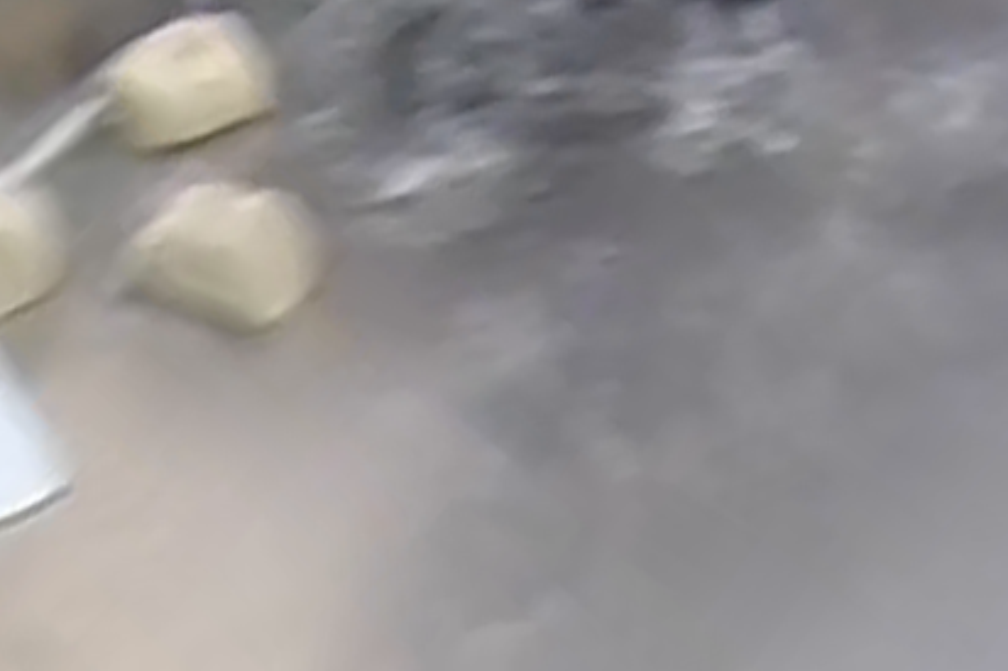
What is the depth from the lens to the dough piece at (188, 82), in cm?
86.8
